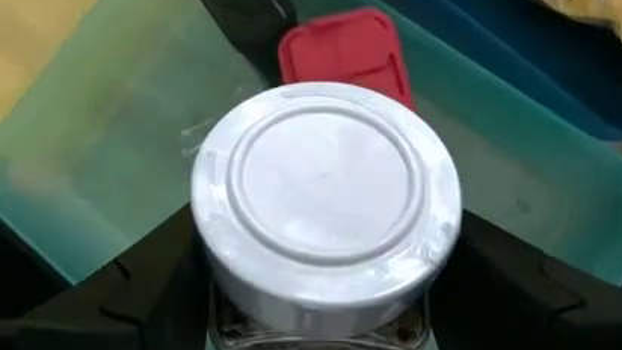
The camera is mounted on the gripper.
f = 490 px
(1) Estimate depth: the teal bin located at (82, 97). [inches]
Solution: 11.4
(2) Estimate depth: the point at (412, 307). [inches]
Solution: 3.5
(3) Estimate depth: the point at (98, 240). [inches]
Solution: 11.3
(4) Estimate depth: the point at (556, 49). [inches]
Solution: 10.0
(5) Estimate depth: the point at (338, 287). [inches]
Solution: 2.9
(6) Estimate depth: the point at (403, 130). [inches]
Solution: 3.3
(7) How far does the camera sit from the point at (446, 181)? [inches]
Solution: 3.2
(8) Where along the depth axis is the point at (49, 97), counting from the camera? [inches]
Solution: 11.3
